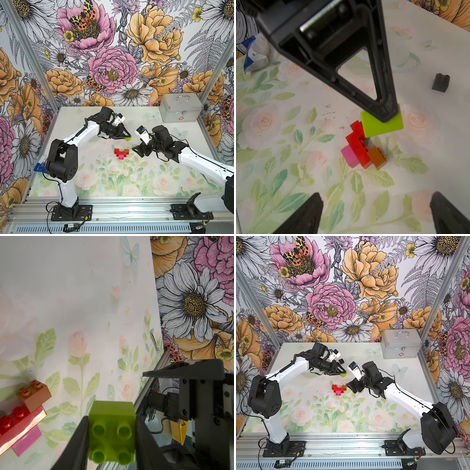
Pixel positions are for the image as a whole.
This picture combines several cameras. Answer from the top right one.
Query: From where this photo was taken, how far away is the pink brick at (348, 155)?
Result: about 243 millimeters
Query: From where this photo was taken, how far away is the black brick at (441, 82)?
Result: about 273 millimeters
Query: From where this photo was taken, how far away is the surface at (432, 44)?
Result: about 353 millimeters
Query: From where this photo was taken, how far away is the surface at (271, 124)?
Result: about 356 millimeters
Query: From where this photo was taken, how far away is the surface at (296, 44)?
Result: about 79 millimeters
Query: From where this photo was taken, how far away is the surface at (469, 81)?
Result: about 274 millimeters
